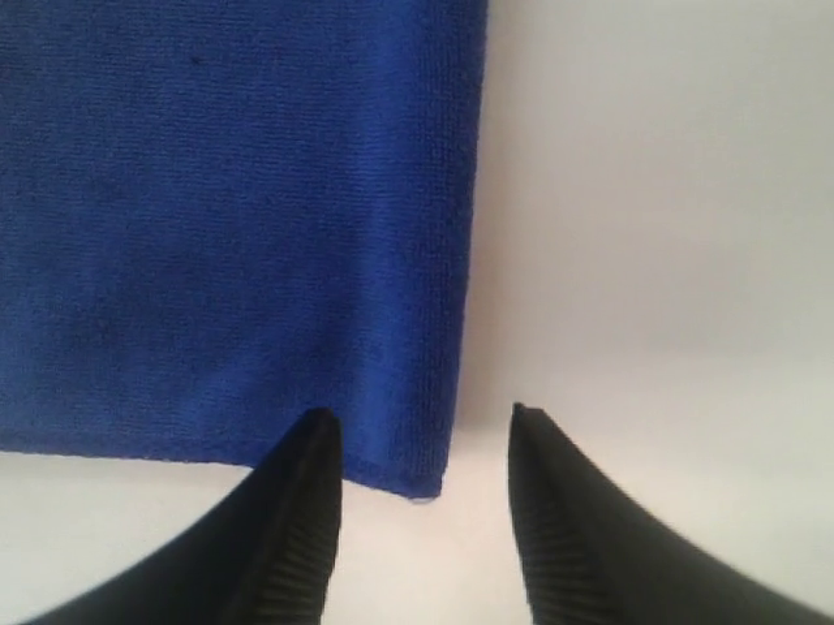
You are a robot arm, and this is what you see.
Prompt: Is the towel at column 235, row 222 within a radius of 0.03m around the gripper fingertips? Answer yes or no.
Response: no

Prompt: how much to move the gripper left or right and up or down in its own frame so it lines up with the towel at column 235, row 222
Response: left 0.043m, then up 0.033m

